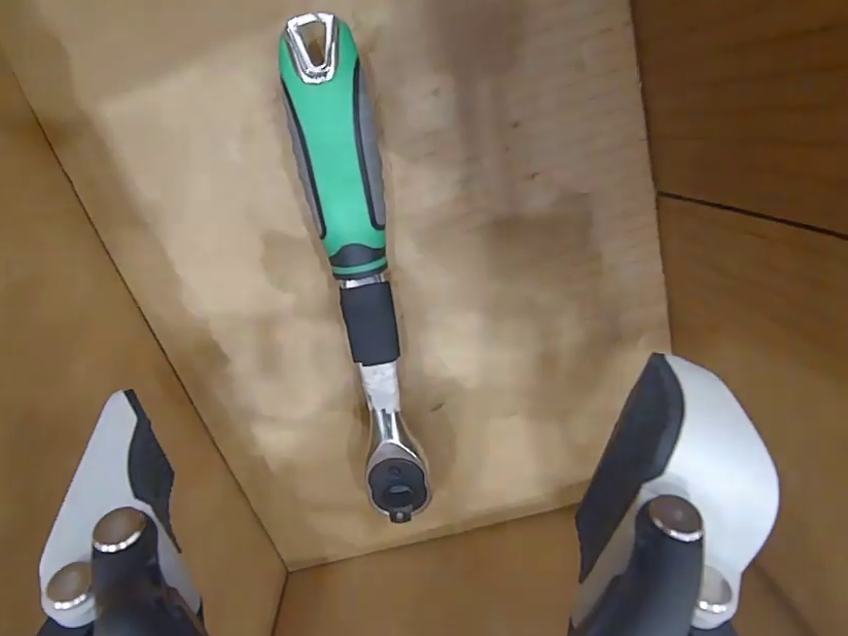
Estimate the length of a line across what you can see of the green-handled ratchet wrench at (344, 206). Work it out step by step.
Physical size ≈ 21.2 cm
Edge pixels: (312, 14), (398, 523)
Size in the image = √((398 − 312)² + (523 − 14)²) = 516 px
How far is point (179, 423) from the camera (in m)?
0.231
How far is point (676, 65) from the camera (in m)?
0.152
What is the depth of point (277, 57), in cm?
17.9
